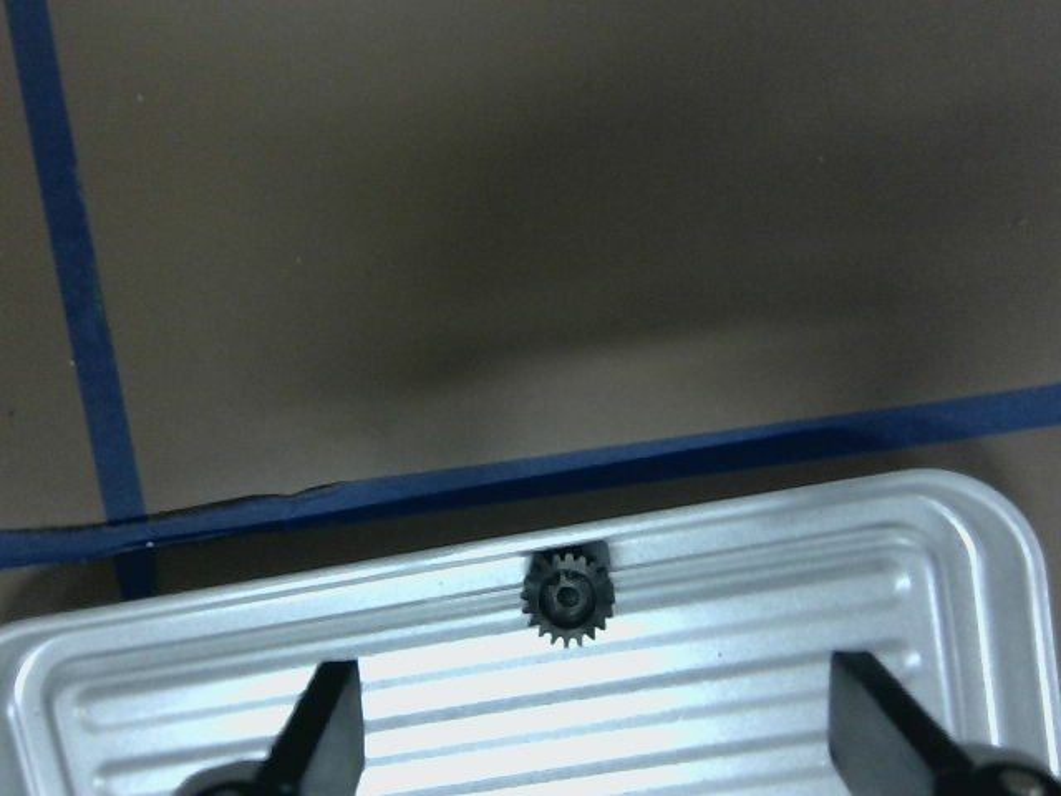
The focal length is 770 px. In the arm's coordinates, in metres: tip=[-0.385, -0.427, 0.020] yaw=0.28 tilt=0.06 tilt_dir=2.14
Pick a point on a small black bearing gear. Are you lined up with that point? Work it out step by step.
Small black bearing gear: pixel (569, 592)
Where the gripper would land: (587, 651)
Gap right in the picture ≈ -0.004 m
Gap up in the picture ≈ 0.013 m
Picture right, in the arm's axes = (cos(yaw), sin(yaw)) = (cos(0.28), sin(0.28)) = (0.961, 0.276)
Picture up, in the arm's axes = (-sin(yaw), cos(yaw)) = (-0.276, 0.961)
Move = gap right × picture right + gap up × picture up = -0.004 × (0.961, 0.276) + 0.013 × (-0.276, 0.961) = (-0.007, 0.011) m
New position = tip + move = (-0.385, -0.427) + (-0.007, 0.011) = (-0.392, -0.416) m
Distance to move = √((-0.007)² + 0.011²) = 0.013 m
Lined up (within 0.02 m)? 0.013 < 0.02, so yes
